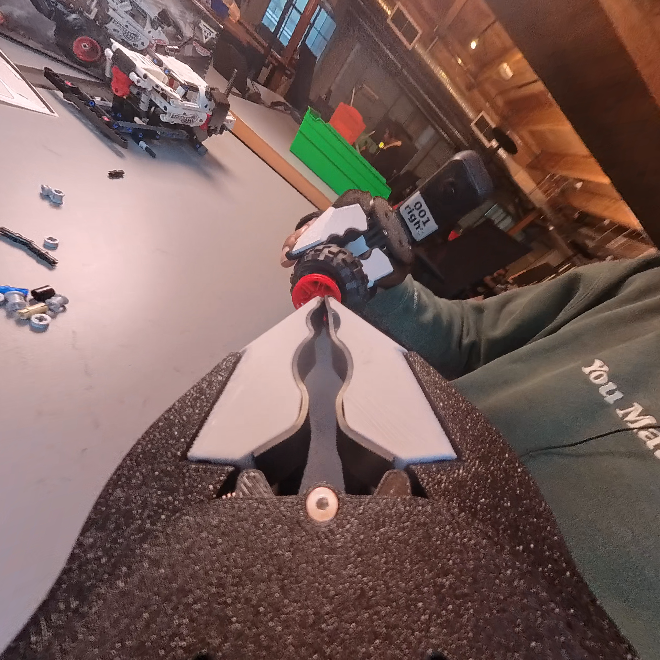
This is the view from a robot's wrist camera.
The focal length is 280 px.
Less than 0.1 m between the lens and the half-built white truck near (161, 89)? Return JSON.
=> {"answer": false}
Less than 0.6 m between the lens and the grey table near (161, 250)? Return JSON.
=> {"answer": true}
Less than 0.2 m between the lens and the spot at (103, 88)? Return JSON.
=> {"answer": false}
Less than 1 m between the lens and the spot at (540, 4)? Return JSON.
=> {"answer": false}
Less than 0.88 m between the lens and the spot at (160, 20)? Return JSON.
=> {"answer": true}
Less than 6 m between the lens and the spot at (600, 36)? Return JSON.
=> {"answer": true}
